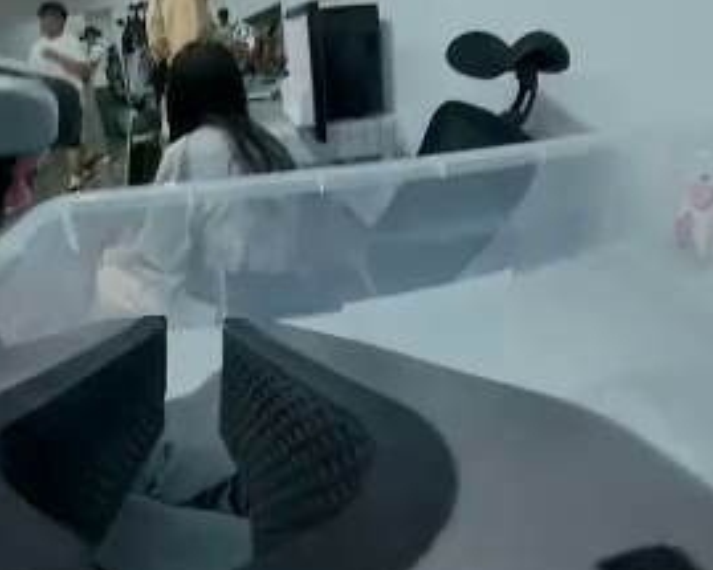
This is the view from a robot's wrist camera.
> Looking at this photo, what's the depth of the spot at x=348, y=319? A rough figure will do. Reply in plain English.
The distance from the camera to the spot at x=348, y=319 comes out to 36 cm.
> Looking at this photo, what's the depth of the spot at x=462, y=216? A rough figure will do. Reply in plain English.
The distance from the camera to the spot at x=462, y=216 comes out to 35 cm.
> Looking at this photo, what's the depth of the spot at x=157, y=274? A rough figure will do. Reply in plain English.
The distance from the camera to the spot at x=157, y=274 comes out to 30 cm.
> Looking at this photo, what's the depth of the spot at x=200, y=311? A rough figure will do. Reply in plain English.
The distance from the camera to the spot at x=200, y=311 comes out to 33 cm.
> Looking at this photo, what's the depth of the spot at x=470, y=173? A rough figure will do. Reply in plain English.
The distance from the camera to the spot at x=470, y=173 comes out to 33 cm.
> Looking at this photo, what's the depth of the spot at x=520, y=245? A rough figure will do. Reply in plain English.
The distance from the camera to the spot at x=520, y=245 comes out to 39 cm.
